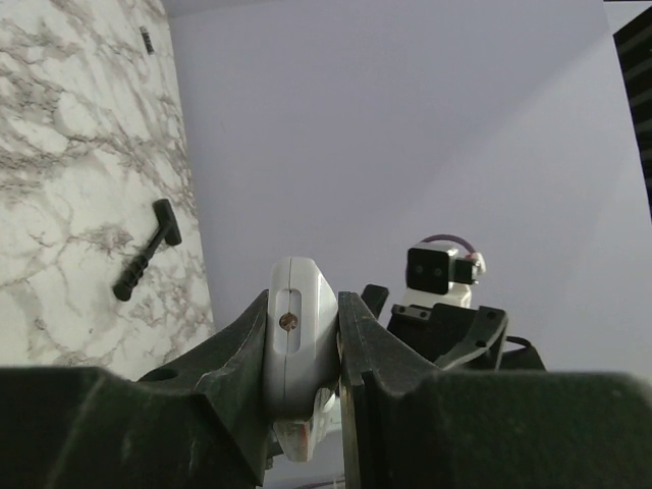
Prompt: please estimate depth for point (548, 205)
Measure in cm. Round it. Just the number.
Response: 84

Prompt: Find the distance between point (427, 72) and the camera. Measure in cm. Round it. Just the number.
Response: 86

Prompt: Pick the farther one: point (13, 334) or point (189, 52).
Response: point (189, 52)

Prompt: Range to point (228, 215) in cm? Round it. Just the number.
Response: 84

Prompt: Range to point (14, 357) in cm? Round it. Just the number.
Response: 29

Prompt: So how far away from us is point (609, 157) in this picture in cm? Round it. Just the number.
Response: 85

